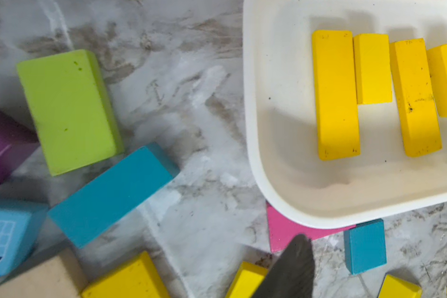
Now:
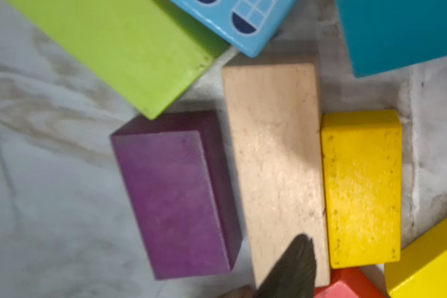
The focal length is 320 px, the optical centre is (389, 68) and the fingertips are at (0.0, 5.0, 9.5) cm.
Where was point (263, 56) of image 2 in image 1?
[20, 268]
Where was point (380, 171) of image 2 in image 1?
[137, 295]
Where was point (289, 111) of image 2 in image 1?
[48, 293]
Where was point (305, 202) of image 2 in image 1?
out of view
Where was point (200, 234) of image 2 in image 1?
out of view
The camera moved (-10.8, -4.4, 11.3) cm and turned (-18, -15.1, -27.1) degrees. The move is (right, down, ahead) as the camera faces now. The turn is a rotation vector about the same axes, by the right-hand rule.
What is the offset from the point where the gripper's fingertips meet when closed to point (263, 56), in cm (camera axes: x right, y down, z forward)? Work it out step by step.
Match in image 1: (20, 268)
Lens distortion: small
Corrected for the turn = (20, 268) rotated by (18, 15.1, 27.1) degrees = (169, 5)
Parallax in x = 169 - 263 = -94 px
Pixels from centre = 169 - 389 = -220 px
Depth = (focal length * move right - pixels from centre * move ahead) / parallax = (320 * (-10.8) - (-220) * 11.3) / (-94) = (-3456 - (-2486)) / (-94) = -970 / (-94) = 10.3 cm
Right of the camera = (x - centre x) * depth / focal length = (263 - 389) * 10.3 / 320 = -4.1 cm
Down from the camera = (y - centre y) * depth / focal length = (56 - 68) * 10.3 / 320 = -0.4 cm
From the fingertips = (right, down, depth) - fingertips = (-4.1, -0.4, 10.3) - (0.0, 5.0, 9.5) = (-4.1, -5.4, 0.8) cm
Between the fingers? no
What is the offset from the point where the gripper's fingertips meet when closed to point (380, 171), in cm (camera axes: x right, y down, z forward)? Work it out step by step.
Match in image 1: (137, 295)
Lens distortion: small
Corrected for the turn = (137, 295) rotated by (18, 15.1, 27.1) degrees = (232, 64)
Parallax in x = 232 - 380 = -148 px
Pixels from centre = 232 - 389 = -157 px
Depth = (focal length * move right - pixels from centre * move ahead) / parallax = (320 * (-10.8) - (-157) * 11.3) / (-148) = (-3456 - (-1774.1)) / (-148) = -1681.9 / (-148) = 11.4 cm
Right of the camera ≈ -0.3 cm
Down from the camera ≈ 3.4 cm
From the fingertips = (right, down, depth) - fingertips = (-0.3, 3.4, 11.4) - (0.0, 5.0, 9.5) = (-0.3, -1.6, 1.9) cm
Between the fingers? no
